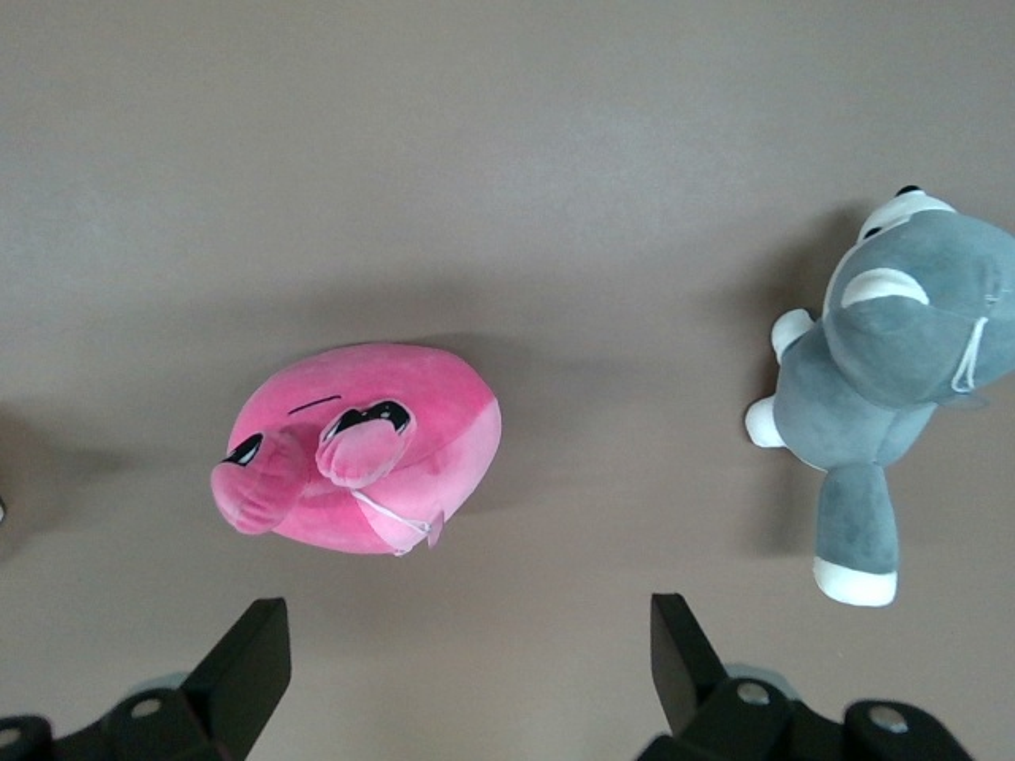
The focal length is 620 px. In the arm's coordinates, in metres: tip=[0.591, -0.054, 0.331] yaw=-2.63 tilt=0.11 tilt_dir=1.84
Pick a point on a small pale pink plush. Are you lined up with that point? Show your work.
Small pale pink plush: at (365, 443)
Going straight down, the gripper lands at: (504, 362)
Error right in the picture ~ -0.065 m
Error up in the picture ~ -0.004 m
Picture right, in the arm's axes = (cos(yaw), sin(yaw)) = (cos(-2.63), sin(-2.63)) = (-0.872, -0.490)
Picture up, in the arm's axes = (-sin(yaw), cos(yaw)) = (0.490, -0.872)
Move = error right * picture right + error up * picture up = -0.065 * (-0.872, -0.490) + (-0.004) * (0.490, -0.872) = (0.055, 0.035) m
Goal = tip + move = (0.591, -0.054) + (0.055, 0.035) = (0.646, -0.019) m
Length of the move = sqrt(0.055**2 + 0.035**2) = 0.065 m
Lined up (within 0.02 m)? 0.065 >= 0.02, so no
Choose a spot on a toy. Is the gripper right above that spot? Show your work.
Toy: at (914, 332)
Going straight down, the gripper lands at: (504, 362)
Error right in the picture ~ 0.231 m
Error up in the picture ~ 0.044 m
Picture right, in the arm's axes = (cos(yaw), sin(yaw)) = (cos(-2.63), sin(-2.63)) = (-0.872, -0.490)
Picture up, in the arm's axes = (-sin(yaw), cos(yaw)) = (0.490, -0.872)
Move = error right * picture right + error up * picture up = 0.231 * (-0.872, -0.490) + 0.044 * (0.490, -0.872) = (-0.180, -0.152) m
Goal = tip + move = (0.591, -0.054) + (-0.180, -0.152) = (0.411, -0.206) m
Length of the move = sqrt((-0.180)**2 + (-0.152)**2) = 0.236 m
Lined up (within 0.02 m)? 0.236 >= 0.02, so no
